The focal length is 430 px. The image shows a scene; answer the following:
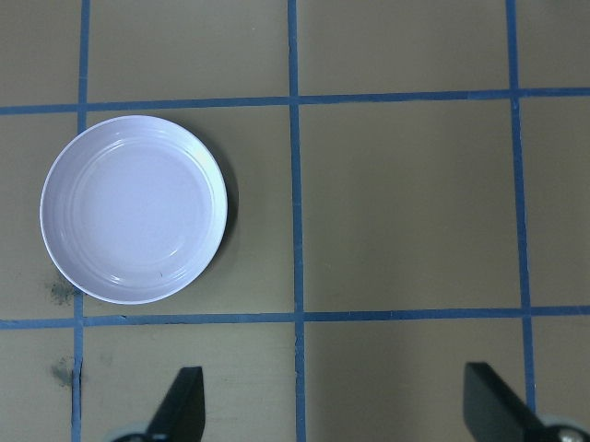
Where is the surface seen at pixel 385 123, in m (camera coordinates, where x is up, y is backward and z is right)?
(0.104, -0.467, 0.094)

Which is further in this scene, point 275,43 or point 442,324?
point 275,43

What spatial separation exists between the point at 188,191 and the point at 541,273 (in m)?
0.39

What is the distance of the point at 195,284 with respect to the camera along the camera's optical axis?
45.9 cm

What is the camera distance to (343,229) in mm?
459

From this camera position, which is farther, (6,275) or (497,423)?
(6,275)

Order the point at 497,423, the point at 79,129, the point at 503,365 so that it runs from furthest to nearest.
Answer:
the point at 79,129
the point at 503,365
the point at 497,423

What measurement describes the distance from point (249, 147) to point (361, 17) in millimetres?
193

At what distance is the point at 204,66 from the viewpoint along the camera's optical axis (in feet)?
1.57

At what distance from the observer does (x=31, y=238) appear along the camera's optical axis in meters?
0.47

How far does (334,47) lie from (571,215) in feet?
1.03

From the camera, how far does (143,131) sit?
46.1 centimetres

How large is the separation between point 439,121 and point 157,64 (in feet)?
1.05

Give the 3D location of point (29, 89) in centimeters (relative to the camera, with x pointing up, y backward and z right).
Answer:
(14.7, -48.3, -30.9)

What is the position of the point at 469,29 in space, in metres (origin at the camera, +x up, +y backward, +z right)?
(0.211, -0.473, 0.188)

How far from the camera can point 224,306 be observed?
1.498 ft

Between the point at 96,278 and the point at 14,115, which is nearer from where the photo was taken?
the point at 96,278

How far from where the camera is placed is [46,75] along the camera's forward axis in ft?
1.59

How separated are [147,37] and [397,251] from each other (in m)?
0.37

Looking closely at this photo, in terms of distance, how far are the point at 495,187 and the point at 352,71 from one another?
0.20m

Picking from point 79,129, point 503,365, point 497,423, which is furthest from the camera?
point 79,129

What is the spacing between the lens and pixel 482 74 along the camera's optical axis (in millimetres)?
468

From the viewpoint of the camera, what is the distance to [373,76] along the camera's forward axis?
1.548 ft
